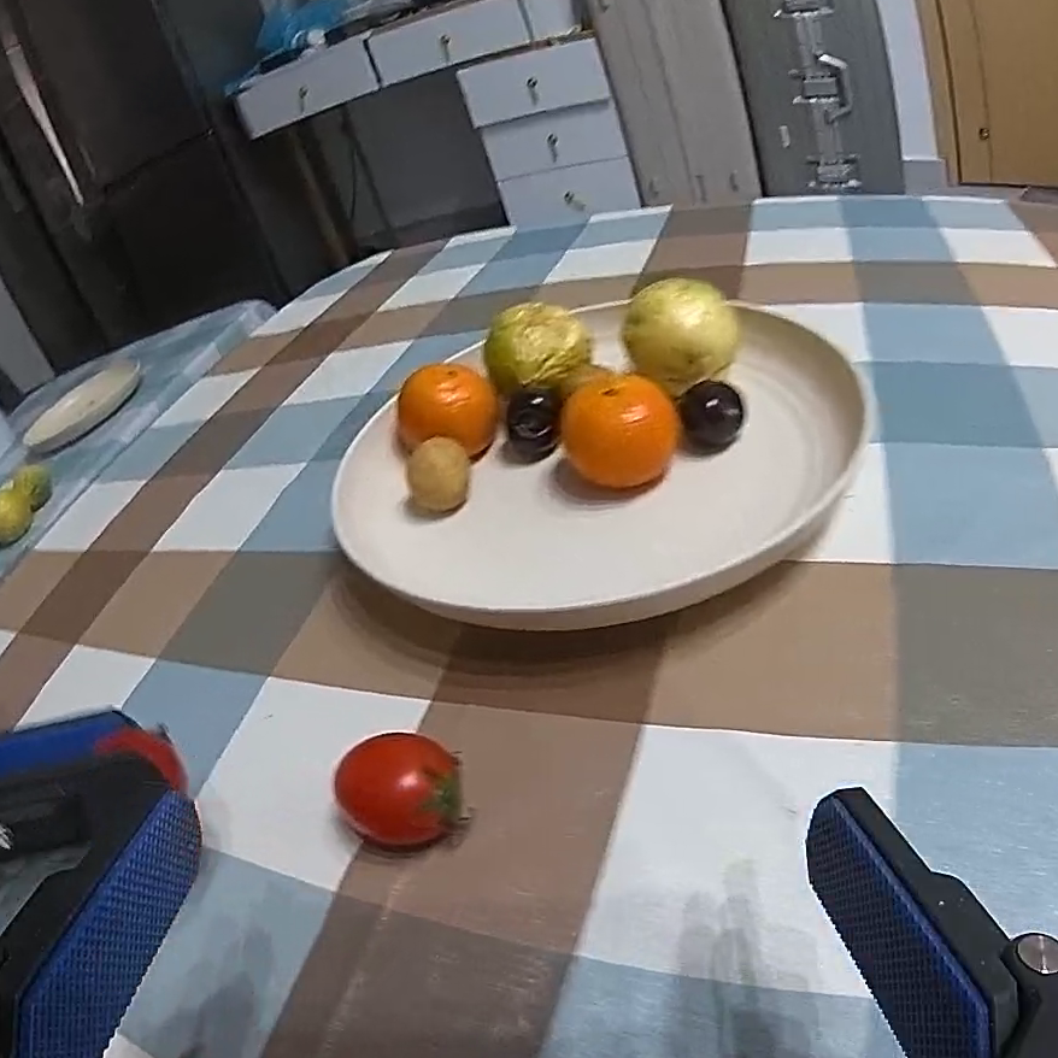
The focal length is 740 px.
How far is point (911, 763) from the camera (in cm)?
15.8
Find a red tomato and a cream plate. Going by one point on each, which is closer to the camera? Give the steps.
Red tomato: pixel (398, 782), depth ~ 17.2 cm
Cream plate: pixel (539, 548), depth ~ 25.3 cm
Depths: 17.2 < 25.3
Closer to the camera: red tomato
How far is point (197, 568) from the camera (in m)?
0.320
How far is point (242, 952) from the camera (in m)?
0.172
